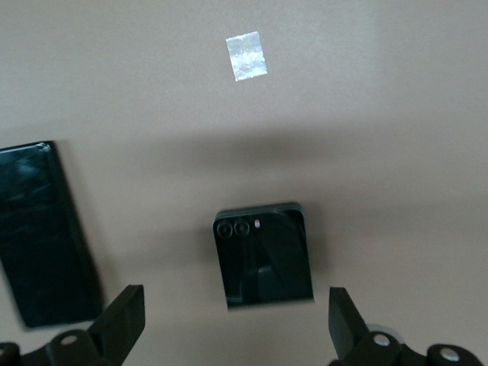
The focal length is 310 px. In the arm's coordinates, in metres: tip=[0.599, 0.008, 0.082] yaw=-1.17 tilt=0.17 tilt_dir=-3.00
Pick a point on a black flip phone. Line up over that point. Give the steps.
Black flip phone: at (264, 256)
Where the gripper would land: (247, 233)
Gap right in the image ≈ 0.012 m
Gap up in the image ≈ -0.018 m
Image right, in the arm's axes = (cos(yaw), sin(yaw)) = (cos(-1.17), sin(-1.17)) = (0.390, -0.921)
Image up, in the arm's axes = (-sin(yaw), cos(yaw)) = (0.921, 0.390)
Move = gap right × image right + gap up × image up = 0.012 × (0.390, -0.921) + (-0.018) × (0.921, 0.390) = (-0.012, -0.018) m
Target = tip + move = (0.599, 0.008) + (-0.012, -0.018) = (0.587, -0.010) m
Distance to move = √((-0.012)² + (-0.018)²) = 0.022 m
Already lined up (within 0.02 m)? 0.022 ≥ 0.02, so no
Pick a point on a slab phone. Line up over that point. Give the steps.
Slab phone: at (43, 230)
Where the gripper would land: (247, 233)
Gap right in the image ≈ -0.168 m
Gap up in the image ≈ -0.002 m
Image right, in the arm's axes = (cos(yaw), sin(yaw)) = (cos(-1.17), sin(-1.17)) = (0.390, -0.921)
Image up, in the arm's axes = (-sin(yaw), cos(yaw)) = (0.921, 0.390)
Move = gap right × image right + gap up × image up = -0.168 × (0.390, -0.921) + (-0.002) × (0.921, 0.390) = (-0.067, 0.154) m
Target = tip + move = (0.599, 0.008) + (-0.067, 0.154) = (0.532, 0.162) m
Distance to move = √((-0.067)² + 0.154²) = 0.168 m
Already lined up (within 0.02 m)? 0.168 ≥ 0.02, so no
